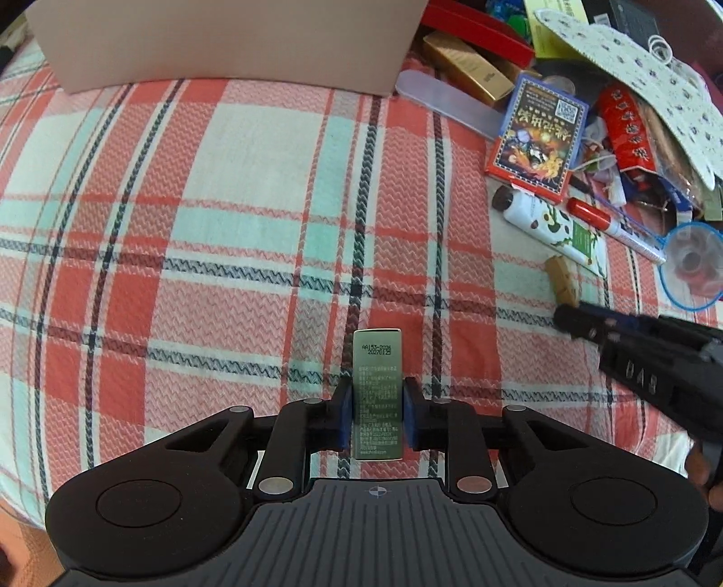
### What's the range from the camera to the spot at (328, 287)?
a: 12.6 centimetres
b: 18.5 centimetres
b

### Estimate, in the real 3D scene, the distance from the plaid cloth @ (225, 225) to the small green printed box @ (377, 388).
a: 12.5 centimetres
b: 6.1 centimetres
c: 51.6 centimetres
d: 25.4 centimetres
a

### Please identify which of the small green printed box @ (377, 388) and the plaid cloth @ (225, 225) is nearest the camera.
a: the plaid cloth
b: the small green printed box
b

### Does the cardboard box container @ (225, 40) lie beyond 30 centimetres of the camera?
a: No
b: Yes
a

### Next, the distance between the spot at (523, 378) and the cardboard box container @ (225, 40).
a: 29.9 centimetres
b: 17.7 centimetres
c: 85.4 centimetres
d: 50.5 centimetres
a

### Quick one: the spot at (229, 56) or the spot at (419, 423), which is farther out from the camera?
a: the spot at (229, 56)
b: the spot at (419, 423)
a

### Depth of the spot at (275, 372) from the viewer?
a: 10.1 centimetres
b: 16.9 centimetres
b

### How far back from the lens is the spot at (178, 304)?
a: 25.8 centimetres
b: 40.5 centimetres
c: 16.4 centimetres
d: 63.7 centimetres
c

